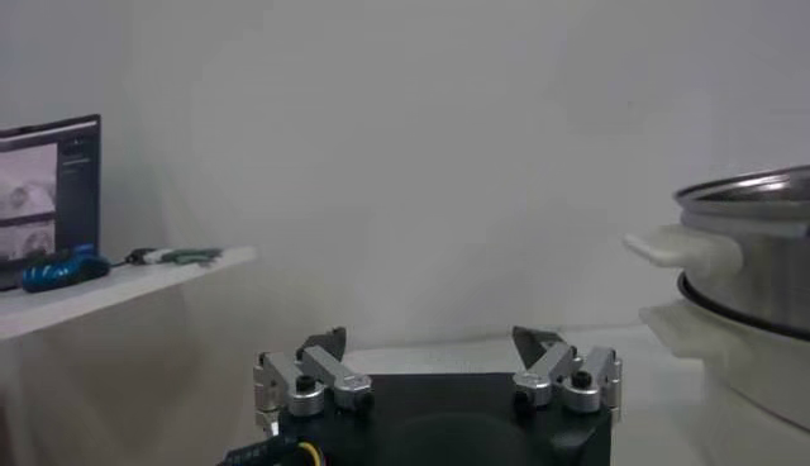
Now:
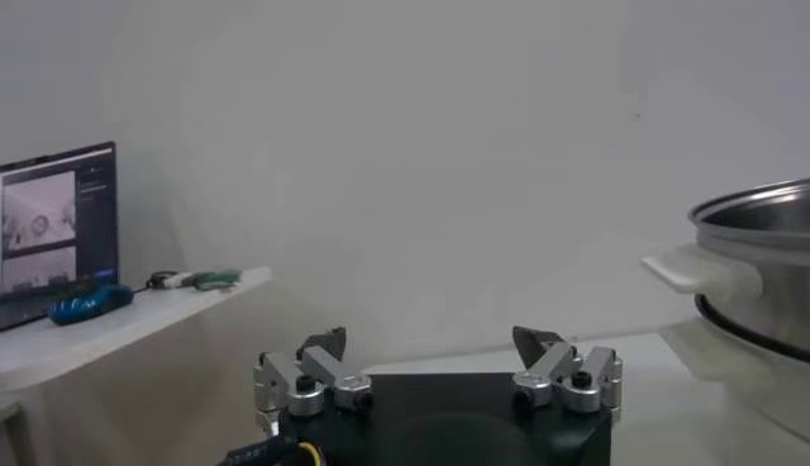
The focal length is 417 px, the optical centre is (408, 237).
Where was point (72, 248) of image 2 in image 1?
[52, 221]
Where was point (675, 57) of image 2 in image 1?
[669, 49]
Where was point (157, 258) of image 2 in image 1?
[142, 239]
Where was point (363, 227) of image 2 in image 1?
[351, 211]
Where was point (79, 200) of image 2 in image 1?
[60, 173]
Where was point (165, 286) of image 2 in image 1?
[145, 262]
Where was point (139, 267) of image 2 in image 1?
[123, 247]
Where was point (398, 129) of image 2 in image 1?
[389, 113]
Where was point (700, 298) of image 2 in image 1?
[682, 280]
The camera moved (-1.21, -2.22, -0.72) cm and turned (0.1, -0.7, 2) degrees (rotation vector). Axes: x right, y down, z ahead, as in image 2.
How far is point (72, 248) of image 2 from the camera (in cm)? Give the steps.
Same point in image 1: (52, 221)
Lens distortion: small
Corrected for the turn = (52, 221) rotated by (-0.1, 0.7, -2) degrees = (60, 234)
Shift in y = 234 - 248 = -14 px
Pixels from centre = 234 - 237 = -3 px
Depth = (focal length * move down - pixels from centre * move ahead) / shift = (417 * (-2.22) - (-3) * (-0.72)) / (-14) = (-925.74 - 2.16) / (-14) = -927.9 / (-14) = 66.3 cm
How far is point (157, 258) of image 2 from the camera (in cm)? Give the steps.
Same point in image 1: (142, 239)
Lens distortion: small
Corrected for the turn = (142, 239) rotated by (-0.1, 0.7, -2) degrees = (149, 249)
Shift in y = 249 - 258 = -9 px, too small to triangulate
Depth by eye: about 77.5 cm
